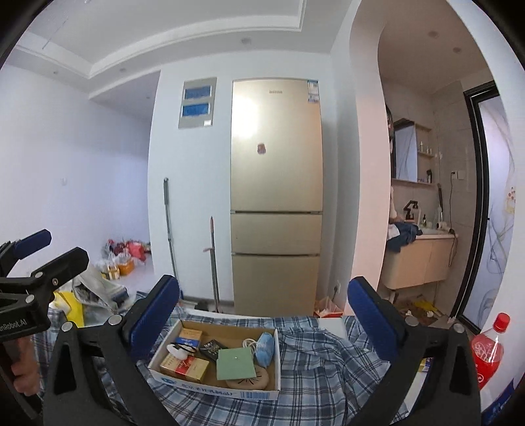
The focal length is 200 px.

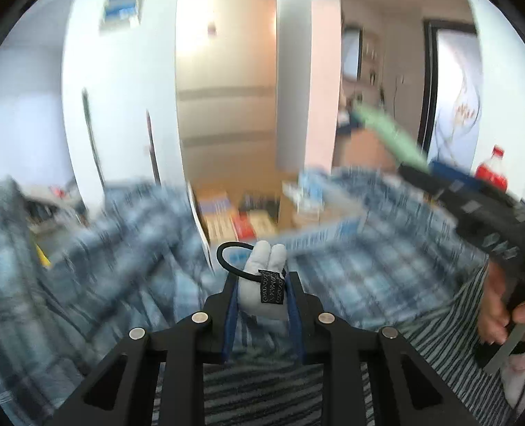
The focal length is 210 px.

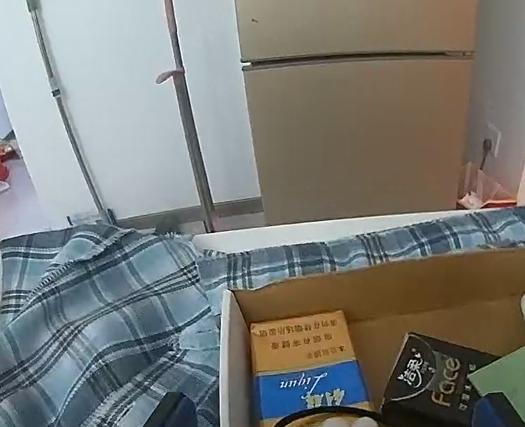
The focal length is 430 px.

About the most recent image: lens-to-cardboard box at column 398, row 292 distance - 0.239 m
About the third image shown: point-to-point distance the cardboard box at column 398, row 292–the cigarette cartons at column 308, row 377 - 0.078 m
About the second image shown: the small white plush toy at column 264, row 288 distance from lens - 0.108 m
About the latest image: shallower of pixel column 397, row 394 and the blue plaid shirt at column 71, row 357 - pixel column 397, row 394
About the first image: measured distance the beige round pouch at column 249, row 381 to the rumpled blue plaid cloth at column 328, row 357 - 0.177 m
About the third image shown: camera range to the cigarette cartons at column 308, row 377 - 0.200 m
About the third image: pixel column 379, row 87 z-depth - 0.914 m
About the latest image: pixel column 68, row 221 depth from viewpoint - 1.708 m
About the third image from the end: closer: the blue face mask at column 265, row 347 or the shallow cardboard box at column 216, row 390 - the shallow cardboard box
